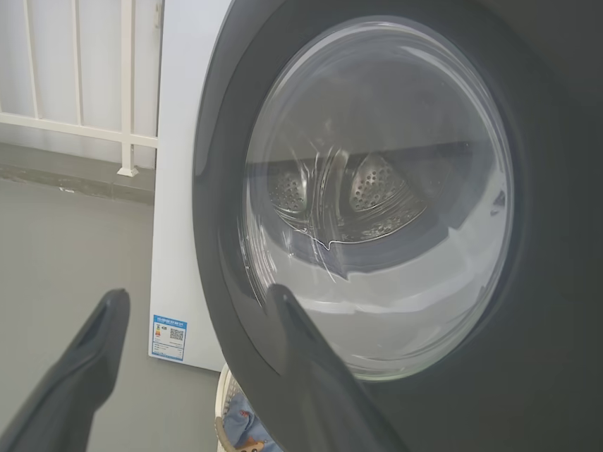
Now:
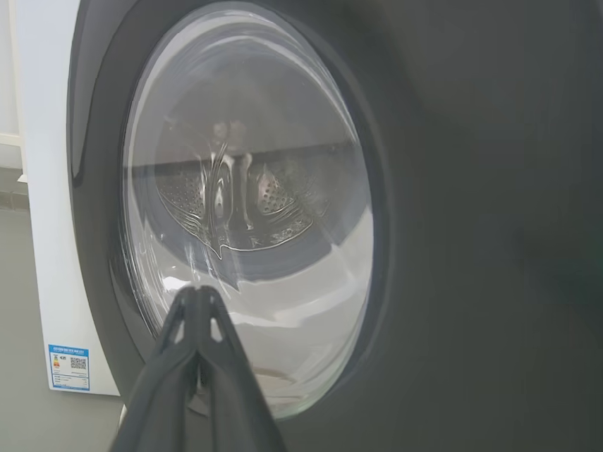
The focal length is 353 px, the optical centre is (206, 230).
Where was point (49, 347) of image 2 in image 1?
[153, 317]
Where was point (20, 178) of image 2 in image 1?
[120, 171]
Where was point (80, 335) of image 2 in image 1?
[181, 309]
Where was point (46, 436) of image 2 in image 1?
[146, 396]
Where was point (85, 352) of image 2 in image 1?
[184, 324]
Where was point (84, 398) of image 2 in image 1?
[176, 367]
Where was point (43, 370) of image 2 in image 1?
[145, 338]
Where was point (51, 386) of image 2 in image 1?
[150, 352]
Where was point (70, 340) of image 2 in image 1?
[172, 312]
